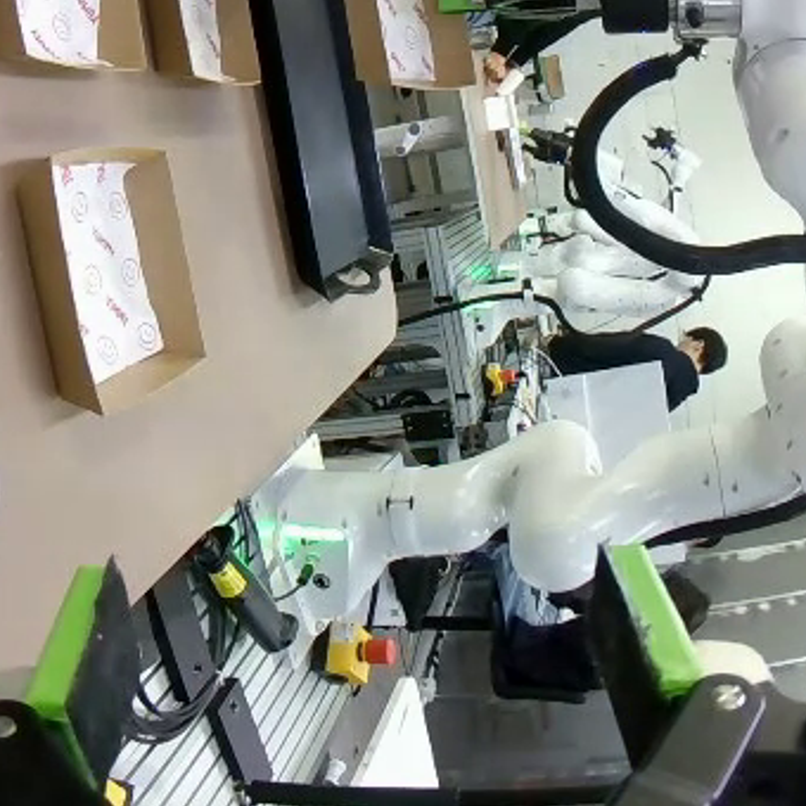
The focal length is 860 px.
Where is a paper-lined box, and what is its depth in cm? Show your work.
Position in the image: (98, 207)
Opposite edges: (87, 150), (137, 399)
Apparent size = sqrt((137 - 87)**2 + (399 - 150)**2) = 254 px
Actual size ~ 15.5 cm
Depth = focal length * actual size / apparent size = 860 * 15.5 / 254 = 52.5 cm
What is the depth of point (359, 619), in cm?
113.3
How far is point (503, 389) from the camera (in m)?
2.701
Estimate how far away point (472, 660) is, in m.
3.908
